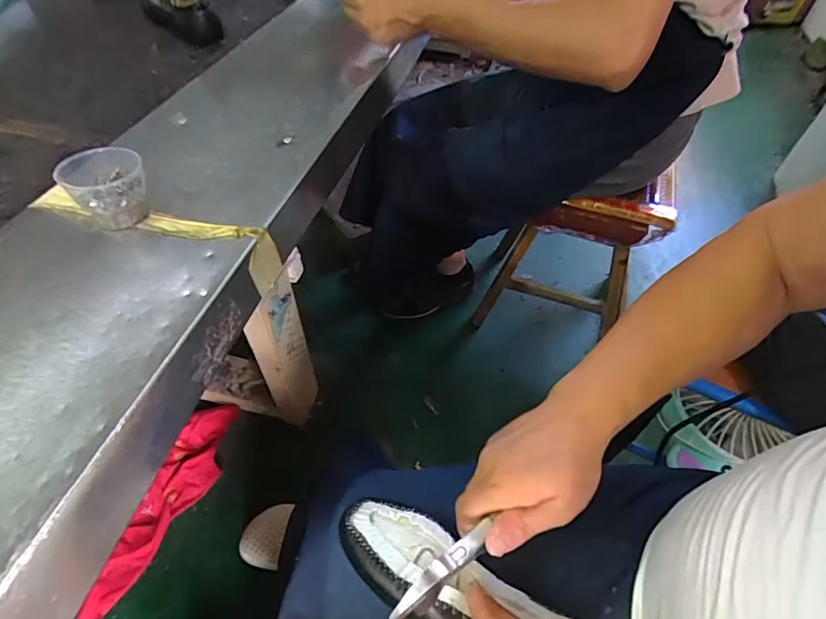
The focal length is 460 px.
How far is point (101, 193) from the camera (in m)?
0.376
